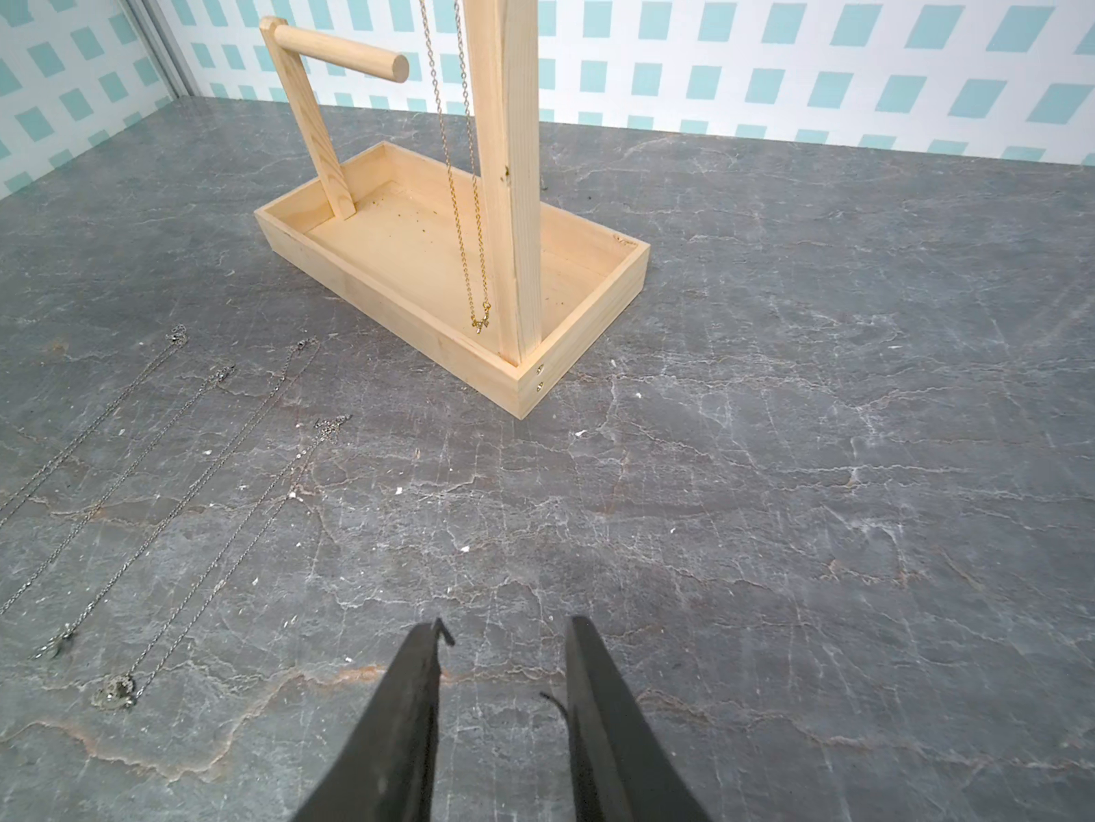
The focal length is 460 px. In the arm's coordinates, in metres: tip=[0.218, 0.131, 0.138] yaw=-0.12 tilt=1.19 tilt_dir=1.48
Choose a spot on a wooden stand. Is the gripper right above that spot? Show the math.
Wooden stand: pixel (395, 313)
Spot straight below the gripper: (528, 751)
Gap right in the picture ≈ -0.086 m
Gap up in the picture ≈ 0.240 m
Picture right, in the arm's axes = (cos(yaw), sin(yaw)) = (cos(-0.12), sin(-0.12)) = (0.993, -0.120)
Picture up, in the arm's axes = (-sin(yaw), cos(yaw)) = (0.120, 0.993)
Move = gap right * picture right + gap up * picture up = -0.086 * (0.993, -0.120) + 0.240 * (0.120, 0.993) = (-0.057, 0.249) m
Target = tip + move = (0.218, 0.131) + (-0.057, 0.249) = (0.161, 0.380) m
Length of the move = sqrt((-0.057)^2 + 0.249^2) = 0.255 m
Lined up (within 0.02 m)? 0.255 >= 0.02, so no
